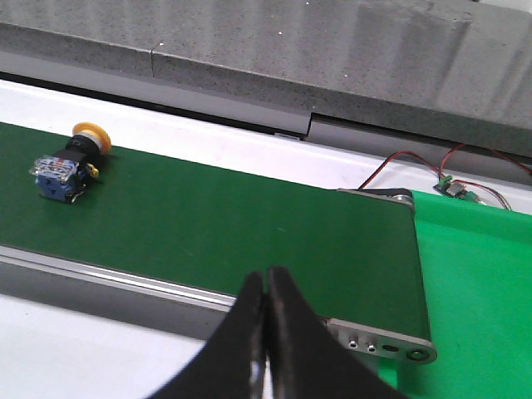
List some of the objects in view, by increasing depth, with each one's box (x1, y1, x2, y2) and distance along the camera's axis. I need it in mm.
dark green board: [0, 126, 430, 340], 351 mm
dark green board: [0, 125, 532, 399], 451 mm

